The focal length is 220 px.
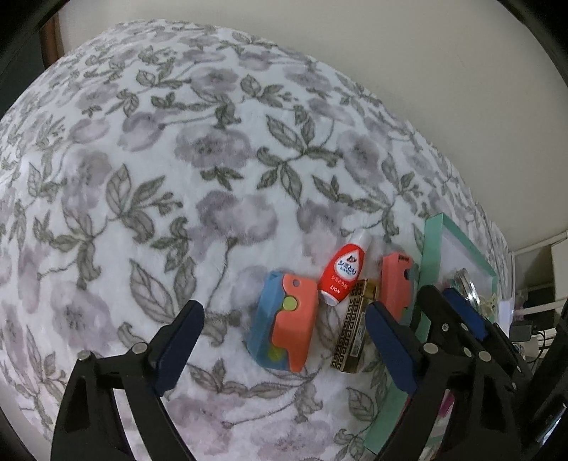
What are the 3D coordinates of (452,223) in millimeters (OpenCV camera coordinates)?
(227, -27, 228)

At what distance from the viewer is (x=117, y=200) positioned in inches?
5.67

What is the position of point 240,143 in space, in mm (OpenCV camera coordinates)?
(-41, -97, 193)

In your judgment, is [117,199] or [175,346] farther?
[117,199]

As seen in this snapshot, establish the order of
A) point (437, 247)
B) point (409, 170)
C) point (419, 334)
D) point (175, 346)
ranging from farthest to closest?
point (409, 170)
point (437, 247)
point (419, 334)
point (175, 346)

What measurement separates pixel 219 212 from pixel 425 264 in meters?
0.23

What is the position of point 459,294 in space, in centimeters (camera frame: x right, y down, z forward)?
(15.5, 4.4, 14.2)

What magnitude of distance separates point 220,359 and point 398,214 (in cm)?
23.7

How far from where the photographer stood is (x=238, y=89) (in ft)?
0.70

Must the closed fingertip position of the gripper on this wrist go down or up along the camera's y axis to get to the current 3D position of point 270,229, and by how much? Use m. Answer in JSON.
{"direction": "up", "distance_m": 0.047}

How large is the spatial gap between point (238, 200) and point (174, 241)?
6.3 cm

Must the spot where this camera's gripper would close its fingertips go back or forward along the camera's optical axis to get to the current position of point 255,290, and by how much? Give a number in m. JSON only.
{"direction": "forward", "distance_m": 0.033}

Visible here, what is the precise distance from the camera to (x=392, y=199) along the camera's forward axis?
234 mm

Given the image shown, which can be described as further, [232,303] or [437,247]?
[437,247]

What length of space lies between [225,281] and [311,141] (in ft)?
0.56

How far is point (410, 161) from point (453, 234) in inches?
4.91

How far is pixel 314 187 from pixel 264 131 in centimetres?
8.0

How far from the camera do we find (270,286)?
0.15 m

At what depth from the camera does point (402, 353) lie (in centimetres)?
7.0

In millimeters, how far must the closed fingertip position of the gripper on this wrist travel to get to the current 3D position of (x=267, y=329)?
28

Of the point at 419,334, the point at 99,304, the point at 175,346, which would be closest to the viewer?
the point at 175,346

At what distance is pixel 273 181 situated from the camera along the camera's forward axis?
0.19m

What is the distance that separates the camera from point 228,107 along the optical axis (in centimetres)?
20.1

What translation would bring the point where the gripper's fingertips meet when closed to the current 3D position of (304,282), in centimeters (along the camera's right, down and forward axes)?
(1.5, -0.7, 2.4)

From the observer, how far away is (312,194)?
20.1cm

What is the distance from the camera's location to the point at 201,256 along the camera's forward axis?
6.20 inches

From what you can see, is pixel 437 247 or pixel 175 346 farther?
pixel 437 247
